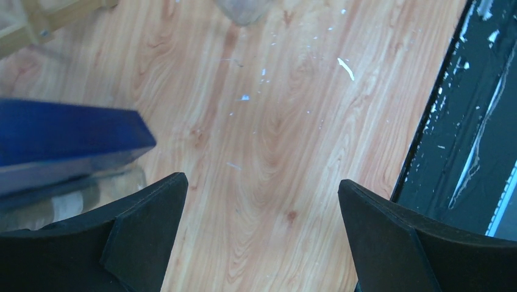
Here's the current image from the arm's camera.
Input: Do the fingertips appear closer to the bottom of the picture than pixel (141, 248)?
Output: No
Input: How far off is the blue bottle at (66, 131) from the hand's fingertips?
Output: About 195 millimetres
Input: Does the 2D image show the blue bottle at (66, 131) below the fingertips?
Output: No
